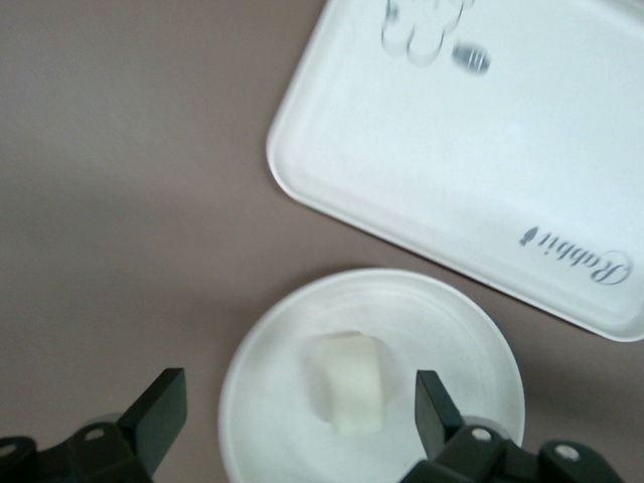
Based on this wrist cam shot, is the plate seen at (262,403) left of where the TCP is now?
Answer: Yes
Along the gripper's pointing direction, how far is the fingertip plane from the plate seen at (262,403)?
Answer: 3.2 inches in the pointing direction.
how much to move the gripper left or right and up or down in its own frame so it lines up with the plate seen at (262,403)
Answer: It's 1.2 inches to the left and 1.8 inches down.
